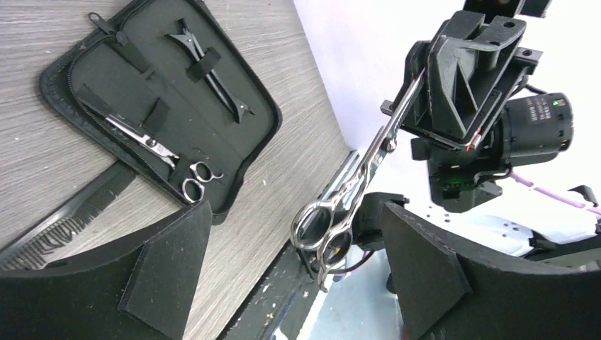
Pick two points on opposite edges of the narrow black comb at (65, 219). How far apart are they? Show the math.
Real span ≈ 2.3 cm
Endpoints: (58, 209), (76, 233)
Span in the image = sqrt((76 - 58)^2 + (233 - 209)^2) = 30 px
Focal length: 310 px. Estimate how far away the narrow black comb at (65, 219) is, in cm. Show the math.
Depth = focal length * real span / span in the image = 310 * 2.3 / 30 = 23.8 cm
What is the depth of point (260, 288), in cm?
39.9
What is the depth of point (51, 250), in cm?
22.0
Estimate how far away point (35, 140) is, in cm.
22.5
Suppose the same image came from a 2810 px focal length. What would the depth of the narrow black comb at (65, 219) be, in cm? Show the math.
Depth = focal length * real span / span in the image = 2810 * 2.3 / 30 = 215.4 cm
